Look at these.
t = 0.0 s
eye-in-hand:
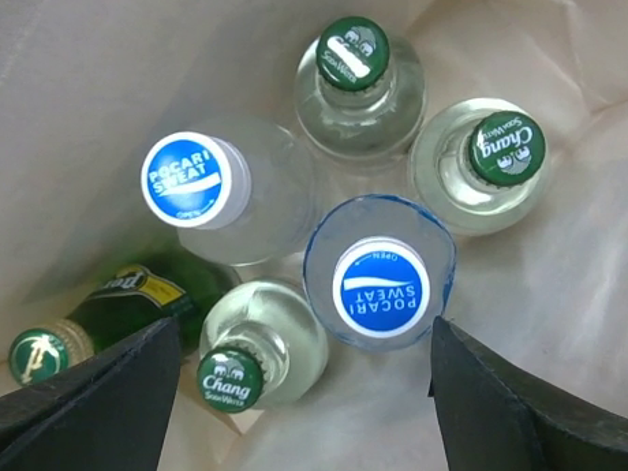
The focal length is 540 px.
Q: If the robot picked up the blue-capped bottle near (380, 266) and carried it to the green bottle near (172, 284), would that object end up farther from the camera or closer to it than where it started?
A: farther
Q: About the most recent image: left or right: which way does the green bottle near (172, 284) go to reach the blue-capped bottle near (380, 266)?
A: right
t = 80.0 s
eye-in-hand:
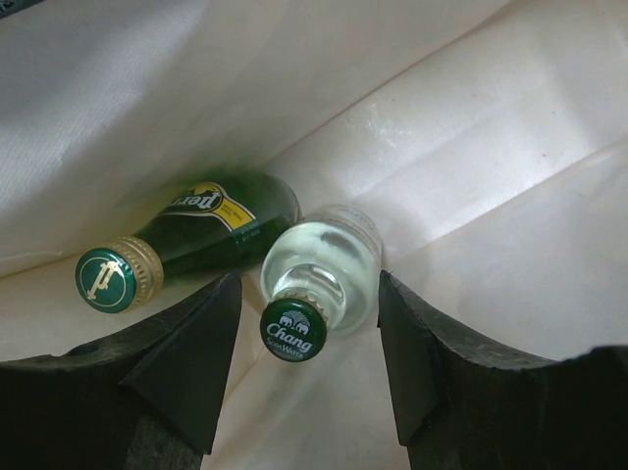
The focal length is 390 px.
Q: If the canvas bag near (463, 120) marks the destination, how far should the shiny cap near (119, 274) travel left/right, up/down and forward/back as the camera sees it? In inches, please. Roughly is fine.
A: right 7 inches; up 4 inches; forward 6 inches
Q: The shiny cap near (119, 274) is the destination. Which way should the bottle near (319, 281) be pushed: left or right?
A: left
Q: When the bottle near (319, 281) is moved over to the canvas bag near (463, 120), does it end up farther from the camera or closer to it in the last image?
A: farther
